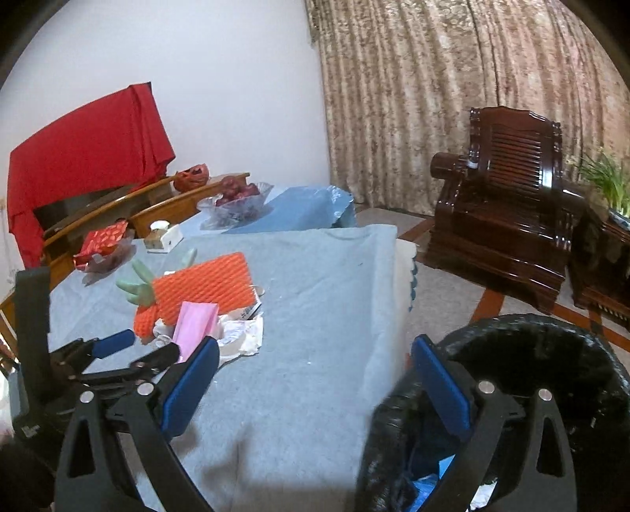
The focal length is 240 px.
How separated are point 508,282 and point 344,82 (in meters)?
2.264

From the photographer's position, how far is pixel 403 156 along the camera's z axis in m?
1.905

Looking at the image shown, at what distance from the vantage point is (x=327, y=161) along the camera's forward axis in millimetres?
2503

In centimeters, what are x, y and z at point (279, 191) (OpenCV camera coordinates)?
(-16.1, -35.0, 105.5)

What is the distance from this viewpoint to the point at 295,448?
0.166 metres

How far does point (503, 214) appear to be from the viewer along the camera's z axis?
37.79 inches

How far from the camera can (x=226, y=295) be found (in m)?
0.278

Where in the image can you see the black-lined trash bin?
(551, 355)

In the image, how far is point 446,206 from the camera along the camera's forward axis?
3.496 feet

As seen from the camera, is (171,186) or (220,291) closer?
(220,291)

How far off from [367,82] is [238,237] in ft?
7.028

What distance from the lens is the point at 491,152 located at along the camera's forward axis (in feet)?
3.808

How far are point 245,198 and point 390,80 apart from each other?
1936mm

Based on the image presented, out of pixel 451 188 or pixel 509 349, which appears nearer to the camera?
pixel 509 349

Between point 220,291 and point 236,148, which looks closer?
point 220,291

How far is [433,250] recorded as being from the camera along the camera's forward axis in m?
1.222

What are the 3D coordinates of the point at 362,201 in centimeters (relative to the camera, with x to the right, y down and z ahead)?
(50.0, -70.1, 242.9)

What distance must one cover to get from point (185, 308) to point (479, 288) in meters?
1.271
